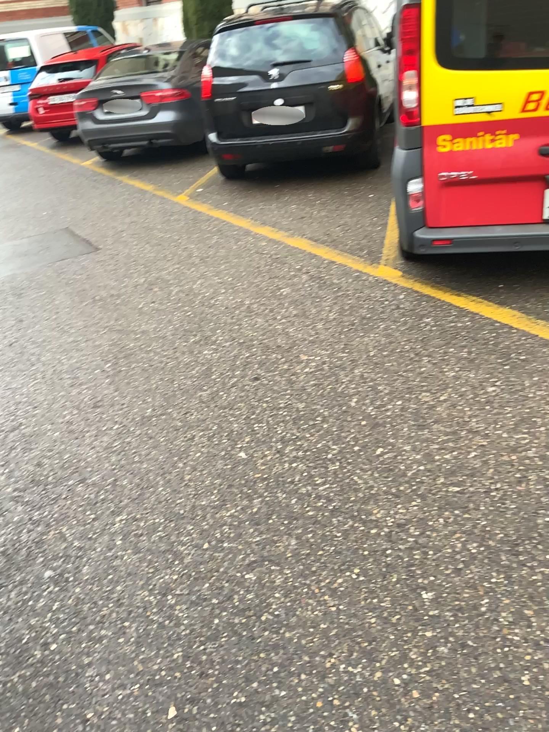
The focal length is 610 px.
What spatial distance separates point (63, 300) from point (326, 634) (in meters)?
3.15

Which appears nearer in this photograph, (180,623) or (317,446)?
(180,623)

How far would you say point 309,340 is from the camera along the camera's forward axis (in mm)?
3256

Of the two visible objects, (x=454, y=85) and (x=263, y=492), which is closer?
(x=263, y=492)

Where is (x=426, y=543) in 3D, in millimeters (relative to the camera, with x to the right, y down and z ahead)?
(488, 592, 1939)

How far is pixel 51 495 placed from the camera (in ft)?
7.79

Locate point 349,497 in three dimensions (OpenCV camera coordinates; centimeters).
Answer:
(27, 50, 217)

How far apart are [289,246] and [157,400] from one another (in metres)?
2.13

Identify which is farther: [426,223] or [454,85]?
[426,223]

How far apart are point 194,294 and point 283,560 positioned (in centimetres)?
239

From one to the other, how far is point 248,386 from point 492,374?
1.12 m

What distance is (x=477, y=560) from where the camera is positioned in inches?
72.9

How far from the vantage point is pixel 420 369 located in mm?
2867

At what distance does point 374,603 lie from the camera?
177 centimetres

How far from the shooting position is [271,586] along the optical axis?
1.87 meters

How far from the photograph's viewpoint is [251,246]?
4738 millimetres

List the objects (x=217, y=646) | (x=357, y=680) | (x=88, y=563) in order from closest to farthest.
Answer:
(x=357, y=680) < (x=217, y=646) < (x=88, y=563)

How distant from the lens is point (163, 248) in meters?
4.92

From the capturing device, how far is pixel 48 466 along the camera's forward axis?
2.54 m

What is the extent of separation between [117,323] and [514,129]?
2.46 m

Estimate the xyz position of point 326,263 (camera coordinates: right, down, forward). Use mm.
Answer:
(367, -661, 4227)

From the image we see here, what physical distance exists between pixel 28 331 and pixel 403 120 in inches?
99.3

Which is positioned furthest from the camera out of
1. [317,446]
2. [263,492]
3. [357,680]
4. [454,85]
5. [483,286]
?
[483,286]
